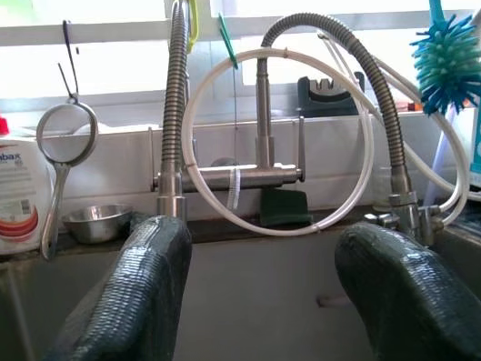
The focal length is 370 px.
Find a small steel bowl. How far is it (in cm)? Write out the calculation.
Position in the image: (99, 222)
Opposite edges: (66, 226), (130, 222)
Apparent size = sqrt((130 - 66)^2 + (226 - 222)^2) = 64 px
Real size ≈ 7.3 cm
Depth = focal length * real size / apparent size = 370 * 7.3 / 64 = 42.2 cm
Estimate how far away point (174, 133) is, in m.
0.28
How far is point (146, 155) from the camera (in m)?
0.48
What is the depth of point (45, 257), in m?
0.42
